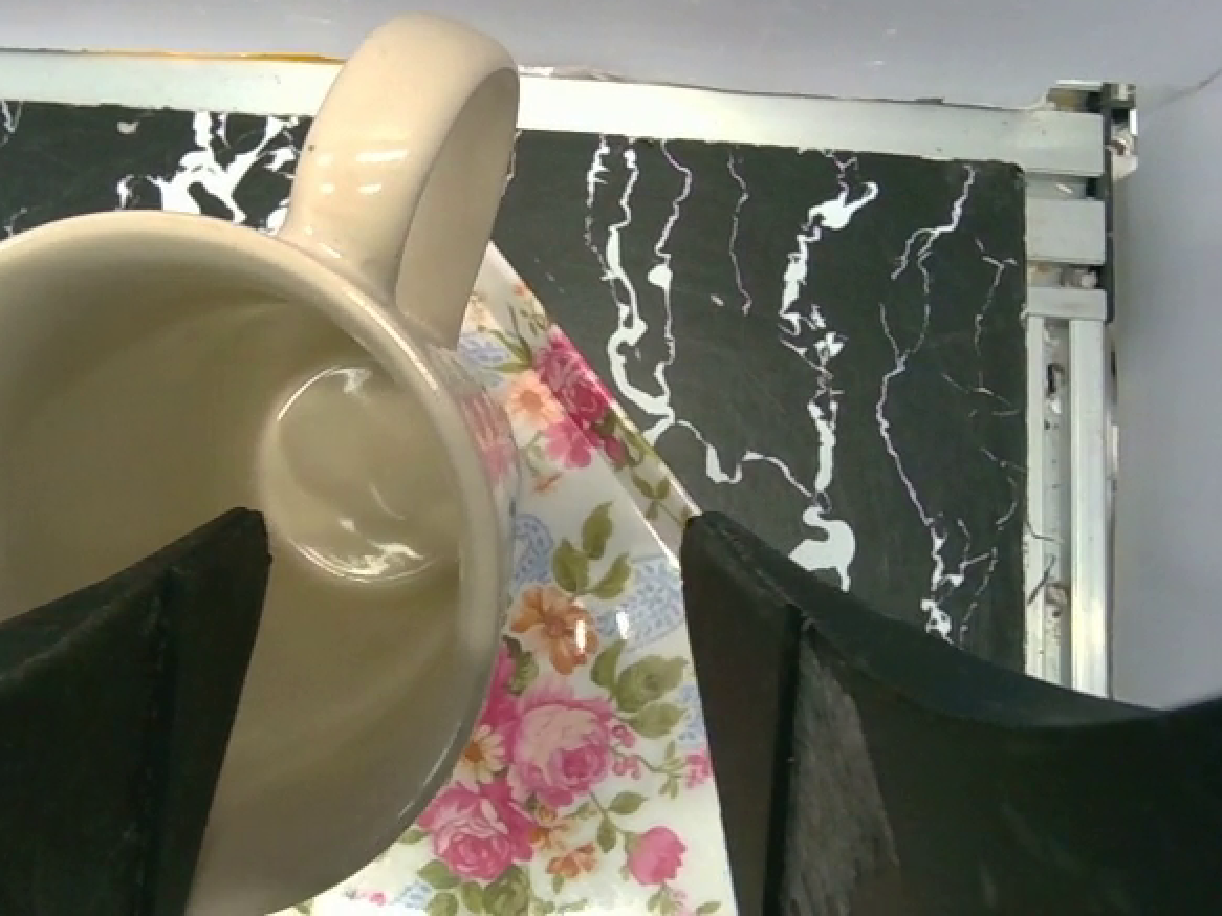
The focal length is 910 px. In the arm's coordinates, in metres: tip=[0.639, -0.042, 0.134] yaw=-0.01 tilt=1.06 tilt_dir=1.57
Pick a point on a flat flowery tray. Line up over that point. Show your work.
Flat flowery tray: pixel (571, 749)
Where the gripper would land: (469, 529)
Gap right in the image ≈ 0.021 m
Gap up in the image ≈ -0.053 m
Image right, in the arm's axes = (cos(yaw), sin(yaw)) = (cos(-0.01), sin(-0.01)) = (1.000, -0.010)
Image up, in the arm's axes = (-sin(yaw), cos(yaw)) = (0.010, 1.000)
Move = gap right × image right + gap up × image up = 0.021 × (1.000, -0.010) + (-0.053) × (0.010, 1.000) = (0.020, -0.053) m
New position = tip + move = (0.639, -0.042) + (0.020, -0.053) = (0.659, -0.095) m
Length of the move = √(0.020² + (-0.053)²) = 0.057 m
Lined up already (within 0.02 m)? 0.057 ≥ 0.02, so no
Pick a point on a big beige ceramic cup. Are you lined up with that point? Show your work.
Big beige ceramic cup: pixel (91, 413)
Where the gripper would land: (469, 529)
Gap right in the image ≈ -0.060 m
Gap up in the image ≈ 0.018 m
Image right, in the arm's axes = (cos(yaw), sin(yaw)) = (cos(-0.01), sin(-0.01)) = (1.000, -0.010)
Image up, in the arm's axes = (-sin(yaw), cos(yaw)) = (0.010, 1.000)
Move = gap right × image right + gap up × image up = -0.060 × (1.000, -0.010) + 0.018 × (0.010, 1.000) = (-0.060, 0.019) m
New position = tip + move = (0.639, -0.042) + (-0.060, 0.019) = (0.579, -0.023) m
Length of the move = √((-0.060)² + 0.019²) = 0.063 m
Lined up (within 0.02 m)? 0.063 ≥ 0.02, so no
